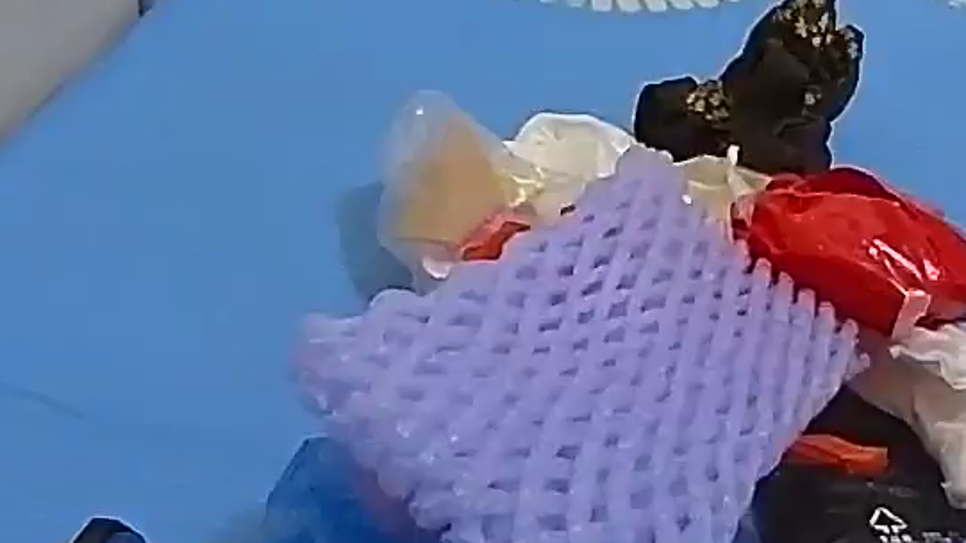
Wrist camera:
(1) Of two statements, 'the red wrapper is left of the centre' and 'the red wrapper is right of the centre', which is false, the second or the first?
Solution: the first
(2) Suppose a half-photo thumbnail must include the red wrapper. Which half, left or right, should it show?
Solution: right
